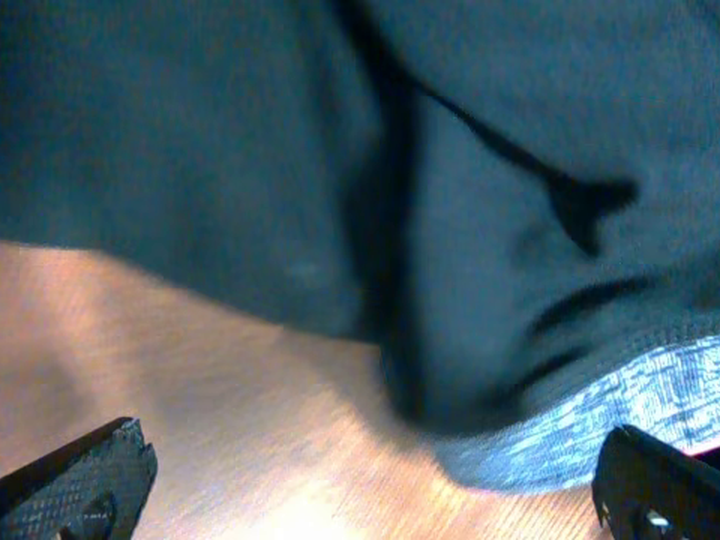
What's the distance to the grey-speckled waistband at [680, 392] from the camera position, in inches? Approx. 5.2 inches.
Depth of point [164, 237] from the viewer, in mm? Approx. 142 millimetres.
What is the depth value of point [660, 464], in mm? Approx. 75 millimetres.
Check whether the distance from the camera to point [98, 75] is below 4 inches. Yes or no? No.
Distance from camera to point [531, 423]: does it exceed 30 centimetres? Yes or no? No.
